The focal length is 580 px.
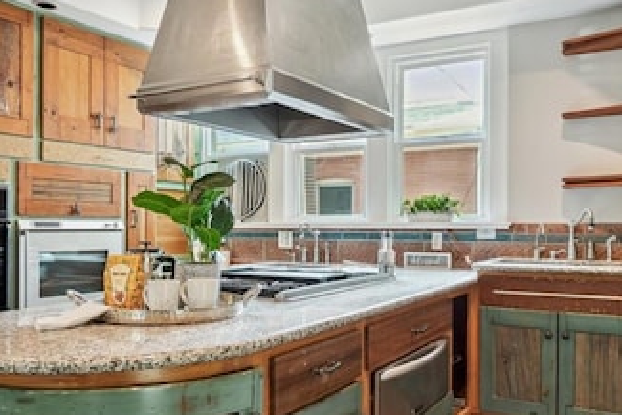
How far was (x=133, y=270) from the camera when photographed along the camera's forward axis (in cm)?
164

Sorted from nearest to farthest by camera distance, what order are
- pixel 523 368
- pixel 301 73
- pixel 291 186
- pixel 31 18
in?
pixel 301 73, pixel 523 368, pixel 31 18, pixel 291 186

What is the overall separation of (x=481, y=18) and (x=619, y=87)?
36.1 inches

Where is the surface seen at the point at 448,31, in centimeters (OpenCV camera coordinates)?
(92, -115, 375)

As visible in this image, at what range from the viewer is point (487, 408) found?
9.72ft

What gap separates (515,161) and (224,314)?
2.54m

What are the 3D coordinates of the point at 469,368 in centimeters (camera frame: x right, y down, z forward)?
(85, 86, 300)

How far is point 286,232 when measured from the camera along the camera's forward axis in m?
4.23

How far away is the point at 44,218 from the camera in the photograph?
11.9 ft

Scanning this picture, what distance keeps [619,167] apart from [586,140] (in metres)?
0.25

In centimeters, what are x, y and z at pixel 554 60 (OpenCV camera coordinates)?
(151, -91, 347)

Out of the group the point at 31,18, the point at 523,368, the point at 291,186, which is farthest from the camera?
the point at 291,186

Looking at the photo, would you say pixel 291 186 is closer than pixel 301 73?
No

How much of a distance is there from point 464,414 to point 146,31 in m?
3.13

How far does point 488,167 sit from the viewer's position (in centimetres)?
369

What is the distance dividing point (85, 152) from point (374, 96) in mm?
2126

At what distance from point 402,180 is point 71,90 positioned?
2.21 metres

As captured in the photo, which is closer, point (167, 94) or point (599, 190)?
point (167, 94)

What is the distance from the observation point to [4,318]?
66.3 inches

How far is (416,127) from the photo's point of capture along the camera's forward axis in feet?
13.2

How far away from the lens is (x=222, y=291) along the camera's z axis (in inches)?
82.6

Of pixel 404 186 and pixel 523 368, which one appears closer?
pixel 523 368

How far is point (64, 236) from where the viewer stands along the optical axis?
12.1ft
